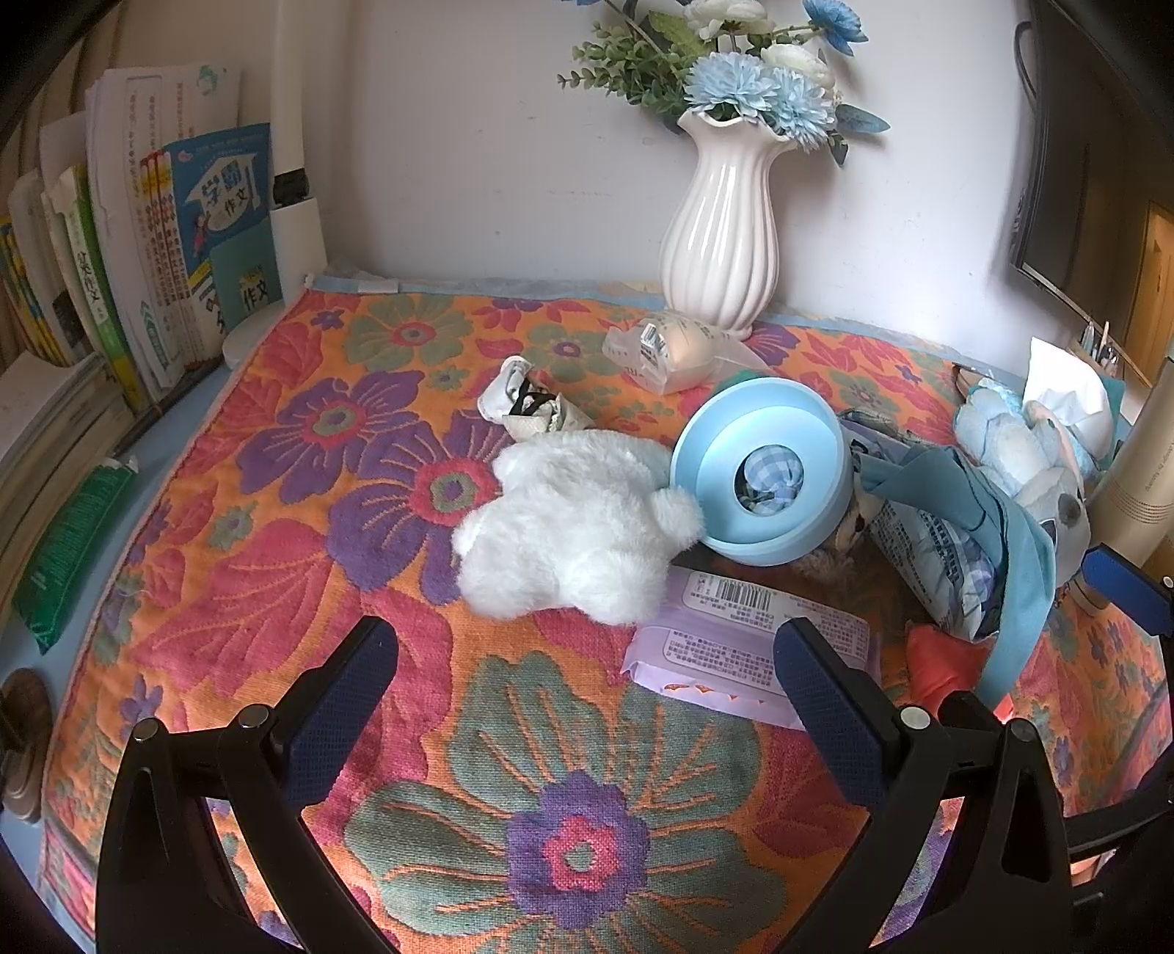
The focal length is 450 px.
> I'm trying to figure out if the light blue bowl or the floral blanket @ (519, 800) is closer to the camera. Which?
The floral blanket.
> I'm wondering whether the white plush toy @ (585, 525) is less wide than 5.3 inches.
Yes.
